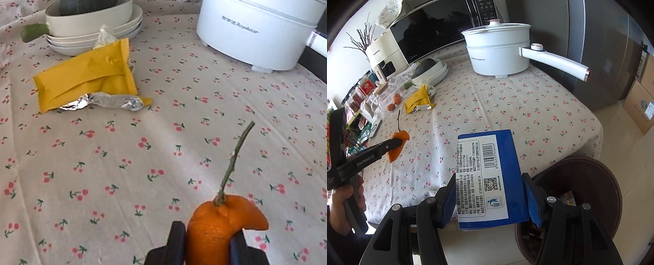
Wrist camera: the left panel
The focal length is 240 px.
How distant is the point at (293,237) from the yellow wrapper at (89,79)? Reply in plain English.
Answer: From the yellow wrapper at (89,79) to the point at (293,237) it is 10.8 in.
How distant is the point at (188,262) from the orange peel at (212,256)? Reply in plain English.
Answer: From the orange peel at (212,256) to the point at (188,262) it is 0.5 in.
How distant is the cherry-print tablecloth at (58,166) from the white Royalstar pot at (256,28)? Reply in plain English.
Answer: From the white Royalstar pot at (256,28) to the cherry-print tablecloth at (58,166) it is 13.4 in.
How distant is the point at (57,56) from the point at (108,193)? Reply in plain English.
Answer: From the point at (108,193) to the point at (57,56) it is 10.7 in.
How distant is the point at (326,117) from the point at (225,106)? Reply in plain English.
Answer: From the point at (225,106) to the point at (326,117) it is 7.5 in.
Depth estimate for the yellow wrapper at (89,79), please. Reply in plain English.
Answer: Seen from the camera, the yellow wrapper at (89,79) lies at a depth of 10.7 in.
